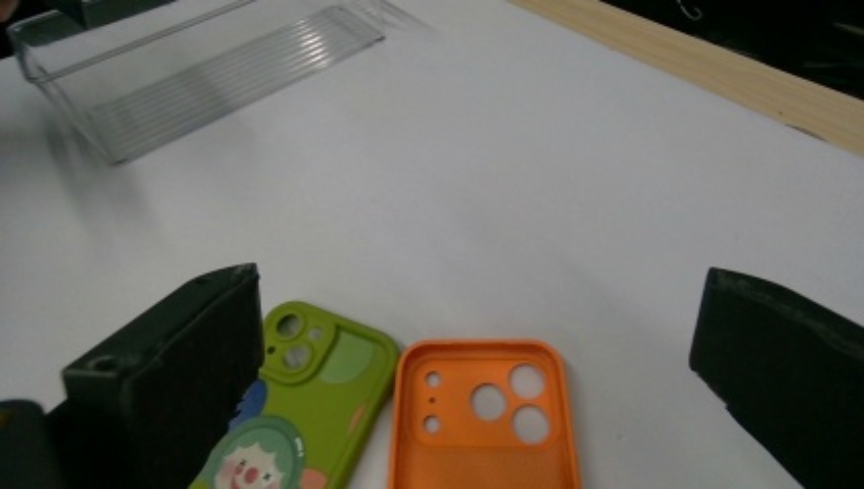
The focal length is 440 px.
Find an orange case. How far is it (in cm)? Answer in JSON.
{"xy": [457, 445], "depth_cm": 19.1}
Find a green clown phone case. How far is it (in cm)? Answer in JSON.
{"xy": [290, 447], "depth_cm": 18.7}
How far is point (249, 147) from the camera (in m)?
0.33
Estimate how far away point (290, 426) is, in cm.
19.2
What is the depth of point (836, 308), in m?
0.21
